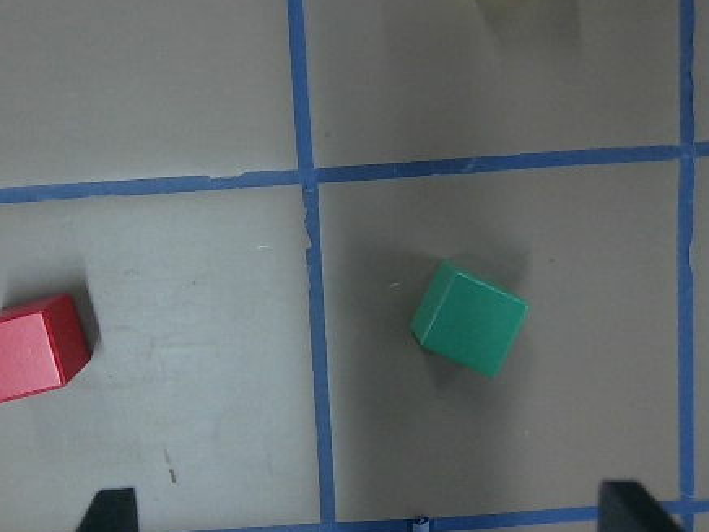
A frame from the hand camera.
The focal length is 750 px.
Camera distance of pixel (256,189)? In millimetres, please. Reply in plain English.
Along the camera's viewing axis, pixel (256,189) is 477 mm out.
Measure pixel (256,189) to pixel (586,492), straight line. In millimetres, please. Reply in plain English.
The vector from pixel (256,189) to pixel (586,492) has a length of 298 mm.
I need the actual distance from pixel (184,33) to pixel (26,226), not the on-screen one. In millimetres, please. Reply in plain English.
The actual distance between pixel (184,33) and pixel (26,226) is close to 160 mm.
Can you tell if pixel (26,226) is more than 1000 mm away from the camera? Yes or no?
no
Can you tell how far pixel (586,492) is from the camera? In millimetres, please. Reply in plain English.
Pixel (586,492) has a depth from the camera of 522 mm.
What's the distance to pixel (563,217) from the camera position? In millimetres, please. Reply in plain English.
Pixel (563,217) sits 492 mm from the camera.
